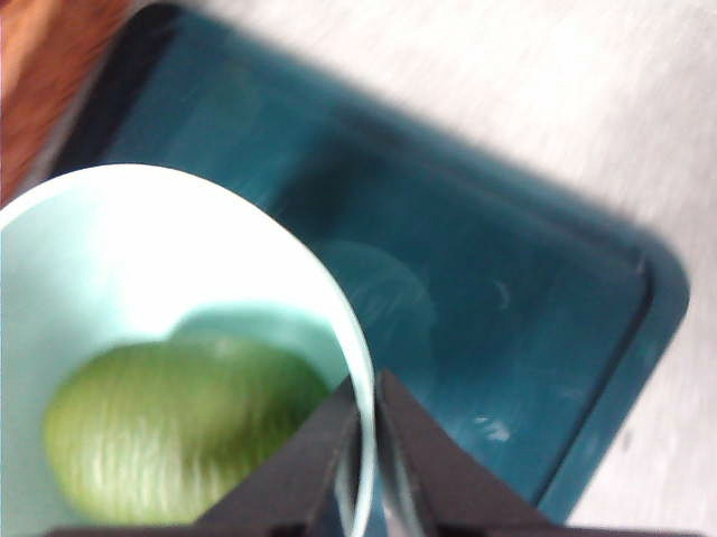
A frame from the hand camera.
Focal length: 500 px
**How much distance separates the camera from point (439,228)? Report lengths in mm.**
208 mm

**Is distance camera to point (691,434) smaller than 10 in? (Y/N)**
Y

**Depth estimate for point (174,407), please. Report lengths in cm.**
12.2 cm

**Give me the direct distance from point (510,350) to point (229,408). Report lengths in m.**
0.119 m

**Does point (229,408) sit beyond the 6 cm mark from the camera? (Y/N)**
Y

